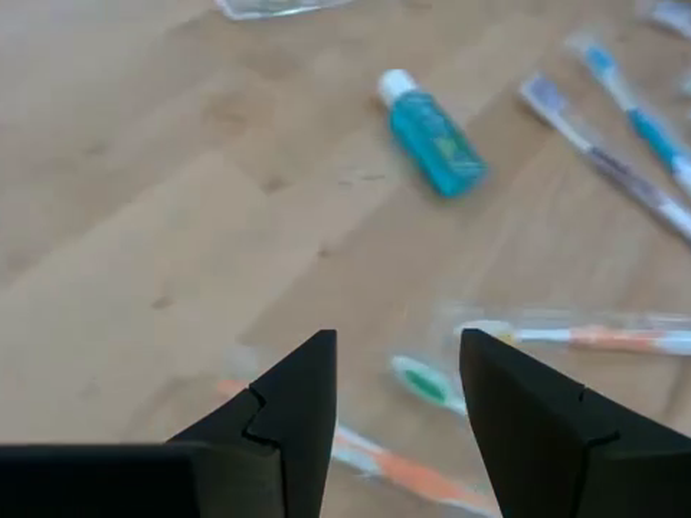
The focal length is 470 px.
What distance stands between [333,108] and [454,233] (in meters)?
0.11

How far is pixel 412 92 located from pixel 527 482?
0.861 feet

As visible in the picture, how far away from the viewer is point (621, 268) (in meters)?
0.28

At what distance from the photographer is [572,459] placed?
0.06 metres

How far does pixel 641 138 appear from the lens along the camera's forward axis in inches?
13.38

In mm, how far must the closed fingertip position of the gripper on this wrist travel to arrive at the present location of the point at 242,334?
129

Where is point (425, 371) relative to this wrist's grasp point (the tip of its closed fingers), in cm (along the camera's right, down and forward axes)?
(2.7, 3.5, 11.6)

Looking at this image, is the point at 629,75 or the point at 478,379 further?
the point at 629,75

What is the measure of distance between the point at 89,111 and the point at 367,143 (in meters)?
0.16

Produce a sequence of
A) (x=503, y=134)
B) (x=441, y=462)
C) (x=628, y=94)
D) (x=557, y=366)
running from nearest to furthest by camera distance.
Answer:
(x=441, y=462), (x=557, y=366), (x=503, y=134), (x=628, y=94)

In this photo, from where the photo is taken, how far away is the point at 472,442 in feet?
0.70

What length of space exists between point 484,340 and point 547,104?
0.30 meters

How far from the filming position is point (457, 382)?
0.23 meters

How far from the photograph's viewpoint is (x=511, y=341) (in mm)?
240

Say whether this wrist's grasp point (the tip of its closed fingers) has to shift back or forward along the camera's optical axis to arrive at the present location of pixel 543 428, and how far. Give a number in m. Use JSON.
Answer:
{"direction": "back", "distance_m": 0.042}

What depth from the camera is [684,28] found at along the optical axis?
1.372 ft

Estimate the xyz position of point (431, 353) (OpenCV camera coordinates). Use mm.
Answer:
(43, 47, 233)

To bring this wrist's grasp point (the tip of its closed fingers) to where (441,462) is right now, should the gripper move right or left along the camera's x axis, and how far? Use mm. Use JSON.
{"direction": "right", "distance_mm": 31}

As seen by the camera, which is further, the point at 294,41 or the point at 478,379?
the point at 294,41

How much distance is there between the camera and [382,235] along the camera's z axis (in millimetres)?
262

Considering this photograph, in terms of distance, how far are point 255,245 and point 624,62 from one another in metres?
0.35

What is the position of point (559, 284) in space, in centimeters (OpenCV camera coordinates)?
(12.3, 1.5, 26.6)

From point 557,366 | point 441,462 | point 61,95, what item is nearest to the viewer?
point 441,462

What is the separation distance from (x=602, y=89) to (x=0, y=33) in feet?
1.37

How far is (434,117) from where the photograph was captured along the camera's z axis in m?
0.28

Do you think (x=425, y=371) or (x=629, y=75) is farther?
(x=629, y=75)

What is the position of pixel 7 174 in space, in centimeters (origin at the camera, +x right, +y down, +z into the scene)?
(-17.4, -4.3, 24.1)
